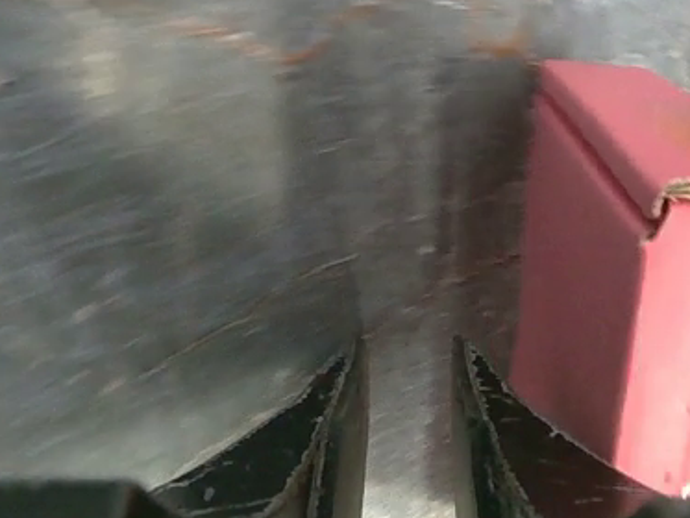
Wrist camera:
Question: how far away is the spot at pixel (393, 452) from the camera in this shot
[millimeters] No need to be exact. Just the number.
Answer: 170

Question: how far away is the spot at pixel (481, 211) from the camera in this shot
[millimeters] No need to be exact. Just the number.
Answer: 158

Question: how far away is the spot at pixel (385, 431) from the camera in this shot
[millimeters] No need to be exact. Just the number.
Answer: 166

